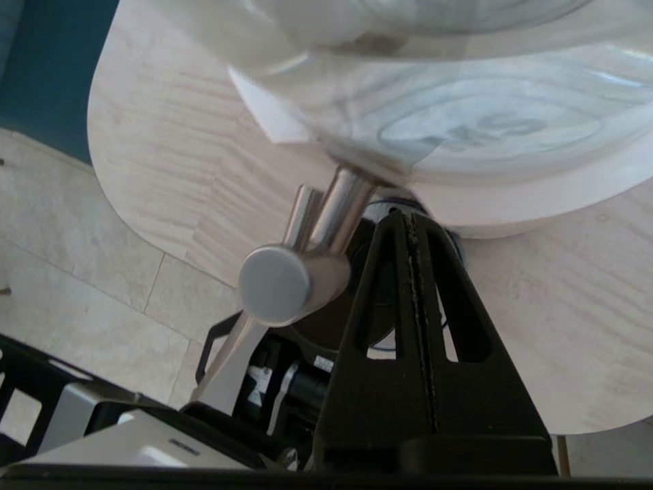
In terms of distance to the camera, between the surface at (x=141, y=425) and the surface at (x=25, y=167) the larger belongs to the surface at (x=25, y=167).
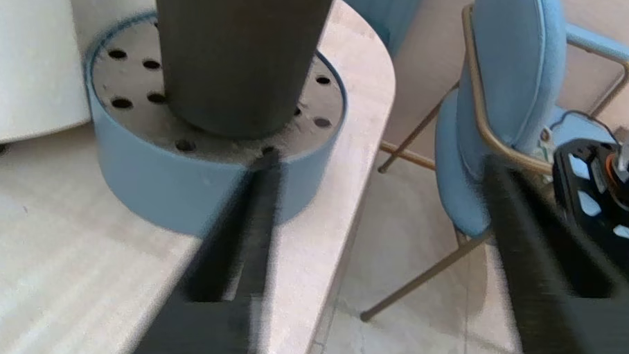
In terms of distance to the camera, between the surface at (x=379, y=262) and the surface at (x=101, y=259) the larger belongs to the surface at (x=379, y=262).
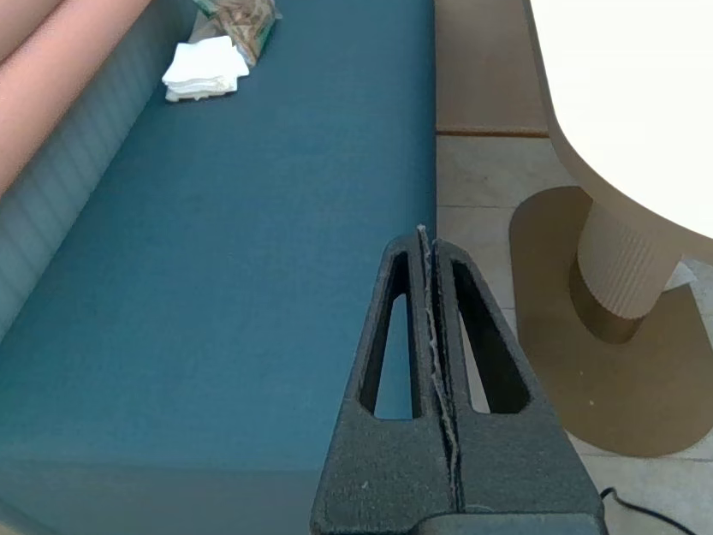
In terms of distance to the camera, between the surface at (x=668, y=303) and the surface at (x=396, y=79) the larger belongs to the surface at (x=668, y=303).
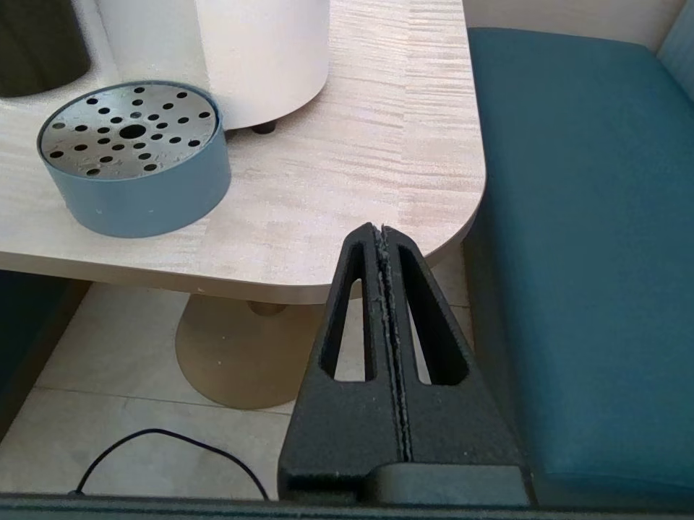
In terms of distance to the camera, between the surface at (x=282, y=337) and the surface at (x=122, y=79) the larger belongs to the surface at (x=282, y=337).
